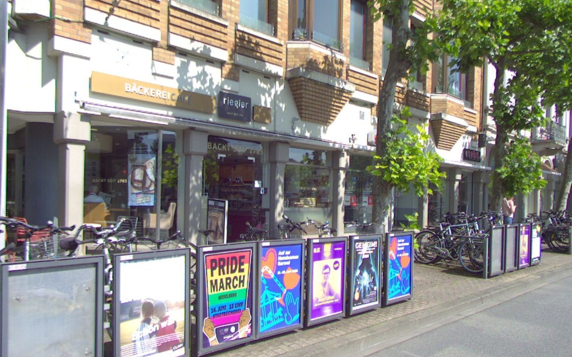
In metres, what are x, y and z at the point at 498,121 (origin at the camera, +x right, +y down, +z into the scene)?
(5.65, -1.45, 12.16)

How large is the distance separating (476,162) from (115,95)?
16.1 meters

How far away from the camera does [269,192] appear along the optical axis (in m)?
10.8

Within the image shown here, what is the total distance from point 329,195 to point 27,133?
7875mm

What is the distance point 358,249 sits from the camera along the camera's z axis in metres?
5.32

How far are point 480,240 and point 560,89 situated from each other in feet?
32.3

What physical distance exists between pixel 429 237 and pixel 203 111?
562cm

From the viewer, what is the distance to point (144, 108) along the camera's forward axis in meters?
8.23

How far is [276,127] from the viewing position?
1068 cm

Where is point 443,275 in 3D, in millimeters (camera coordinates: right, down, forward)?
(2933, 1766, 8324)

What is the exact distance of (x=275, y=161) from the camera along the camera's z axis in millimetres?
10725

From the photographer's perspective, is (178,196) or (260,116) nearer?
(178,196)

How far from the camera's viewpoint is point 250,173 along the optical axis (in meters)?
15.1

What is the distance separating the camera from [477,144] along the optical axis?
19.2 meters

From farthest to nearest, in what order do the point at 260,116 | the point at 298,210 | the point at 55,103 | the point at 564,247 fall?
the point at 564,247
the point at 298,210
the point at 260,116
the point at 55,103

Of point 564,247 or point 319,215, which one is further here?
point 564,247

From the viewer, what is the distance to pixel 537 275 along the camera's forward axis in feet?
29.0

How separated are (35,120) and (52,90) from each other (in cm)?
114

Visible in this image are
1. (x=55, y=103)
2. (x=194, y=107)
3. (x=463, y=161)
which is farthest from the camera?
(x=463, y=161)

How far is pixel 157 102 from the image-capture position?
27.6 feet

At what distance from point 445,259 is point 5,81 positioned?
933 centimetres

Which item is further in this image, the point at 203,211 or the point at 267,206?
the point at 267,206

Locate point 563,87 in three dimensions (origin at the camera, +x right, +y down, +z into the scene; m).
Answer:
(9.31, -2.95, 15.56)
